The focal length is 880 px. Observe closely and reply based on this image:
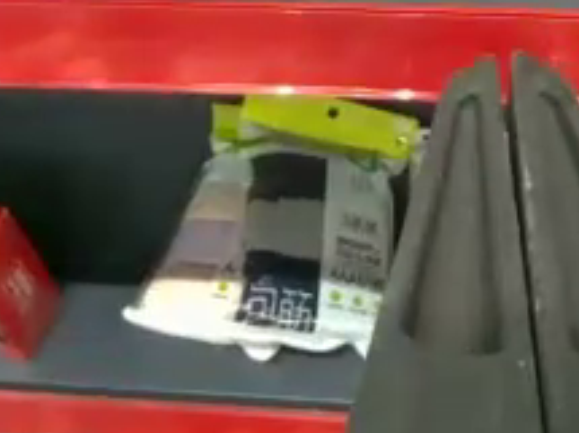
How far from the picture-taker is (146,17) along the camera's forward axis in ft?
1.21

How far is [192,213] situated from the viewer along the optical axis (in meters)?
0.80

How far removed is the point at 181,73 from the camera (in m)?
0.38

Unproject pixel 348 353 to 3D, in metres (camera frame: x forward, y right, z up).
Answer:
(0.734, 0.053, -0.112)

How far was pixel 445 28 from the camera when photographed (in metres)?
0.35

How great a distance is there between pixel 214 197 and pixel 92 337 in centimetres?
15.2

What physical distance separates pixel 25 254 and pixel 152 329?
118 millimetres

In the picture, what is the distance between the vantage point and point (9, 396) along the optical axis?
0.74 m

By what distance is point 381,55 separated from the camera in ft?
1.18

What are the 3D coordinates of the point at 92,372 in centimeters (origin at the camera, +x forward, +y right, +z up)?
(74.3, -14.9, -12.1)

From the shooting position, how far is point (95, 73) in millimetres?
387

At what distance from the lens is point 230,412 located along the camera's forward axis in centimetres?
72.7

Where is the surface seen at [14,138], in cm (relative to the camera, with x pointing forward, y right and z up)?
(88.0, -25.3, 7.6)

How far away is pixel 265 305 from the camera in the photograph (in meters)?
0.70

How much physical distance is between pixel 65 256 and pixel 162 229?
8.5 cm
